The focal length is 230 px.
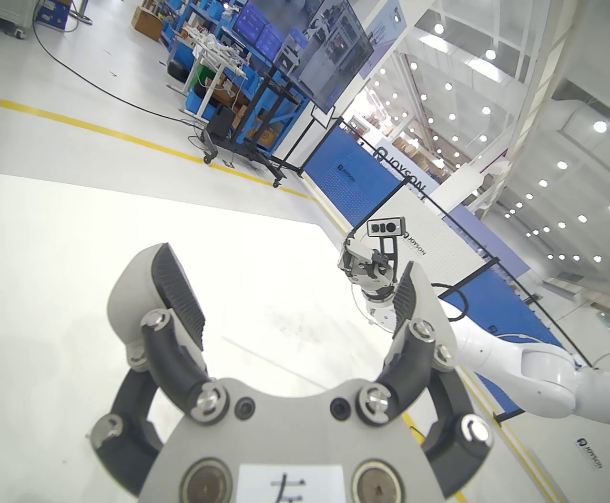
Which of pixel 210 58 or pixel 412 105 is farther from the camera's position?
pixel 412 105

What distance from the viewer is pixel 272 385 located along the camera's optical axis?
0.353m

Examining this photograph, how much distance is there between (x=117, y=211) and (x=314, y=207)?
3.197 m

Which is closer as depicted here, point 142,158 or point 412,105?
point 142,158

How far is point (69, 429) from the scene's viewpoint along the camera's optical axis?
7.26 inches

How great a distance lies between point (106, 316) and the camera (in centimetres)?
26.4

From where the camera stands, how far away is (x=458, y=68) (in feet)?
13.517

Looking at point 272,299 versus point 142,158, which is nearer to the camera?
point 272,299

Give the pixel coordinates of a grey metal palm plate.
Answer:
[285,428]

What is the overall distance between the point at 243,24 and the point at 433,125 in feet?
19.466

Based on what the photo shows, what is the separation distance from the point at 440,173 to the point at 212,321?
714.3 centimetres

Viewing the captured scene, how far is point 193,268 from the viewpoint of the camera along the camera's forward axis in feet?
1.294

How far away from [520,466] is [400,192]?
3724 millimetres

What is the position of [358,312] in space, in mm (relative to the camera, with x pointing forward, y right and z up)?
(689, 189, -180)

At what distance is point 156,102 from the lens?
2348 millimetres

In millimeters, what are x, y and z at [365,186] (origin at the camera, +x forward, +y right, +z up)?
(3445, 1047, 1018)

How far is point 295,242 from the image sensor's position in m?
0.708

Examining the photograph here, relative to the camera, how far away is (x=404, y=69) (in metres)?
5.080
